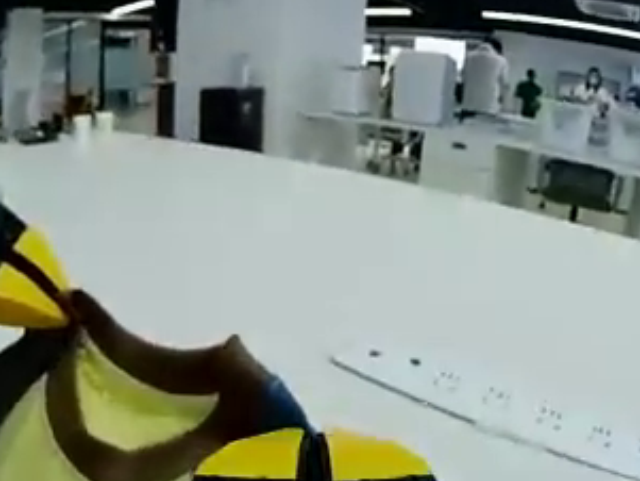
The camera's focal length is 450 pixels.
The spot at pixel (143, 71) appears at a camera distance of 545.0 cm.
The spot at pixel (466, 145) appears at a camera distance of 209.4 cm.
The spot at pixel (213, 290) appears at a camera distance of 44.0 cm.
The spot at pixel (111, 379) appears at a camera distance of 17.7 cm.
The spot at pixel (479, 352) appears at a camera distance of 35.7 cm.
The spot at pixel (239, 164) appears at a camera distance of 102.0 cm.
